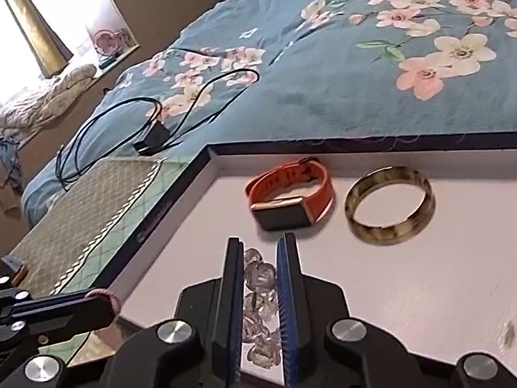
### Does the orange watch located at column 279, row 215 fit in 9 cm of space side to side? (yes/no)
yes

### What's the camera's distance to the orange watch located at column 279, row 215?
Approximately 0.302 m.

